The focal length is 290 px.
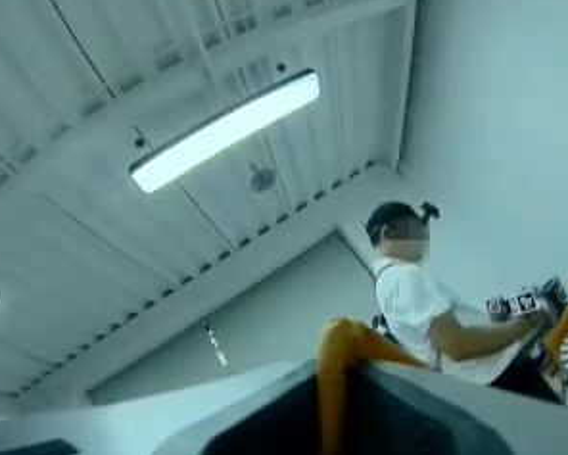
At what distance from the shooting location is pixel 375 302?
2.672 meters

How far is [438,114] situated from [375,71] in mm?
650

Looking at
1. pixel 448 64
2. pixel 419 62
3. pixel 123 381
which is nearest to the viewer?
pixel 448 64

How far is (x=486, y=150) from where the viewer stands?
1.782 m

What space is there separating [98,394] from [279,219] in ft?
9.066

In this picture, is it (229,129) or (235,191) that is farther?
(235,191)

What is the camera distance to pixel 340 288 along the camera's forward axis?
9.212ft

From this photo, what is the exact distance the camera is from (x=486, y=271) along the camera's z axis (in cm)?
230.4

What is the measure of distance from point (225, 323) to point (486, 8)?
336.4 cm

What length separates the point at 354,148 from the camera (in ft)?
9.097

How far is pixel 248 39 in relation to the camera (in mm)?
1446

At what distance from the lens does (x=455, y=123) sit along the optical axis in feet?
6.364

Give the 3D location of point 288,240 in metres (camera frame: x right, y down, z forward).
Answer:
(0.046, 0.139, 2.970)

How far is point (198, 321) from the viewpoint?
9.646 ft

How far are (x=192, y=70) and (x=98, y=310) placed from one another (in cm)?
256.1

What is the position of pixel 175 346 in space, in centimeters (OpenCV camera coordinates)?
(-114.0, 122.0, 286.2)
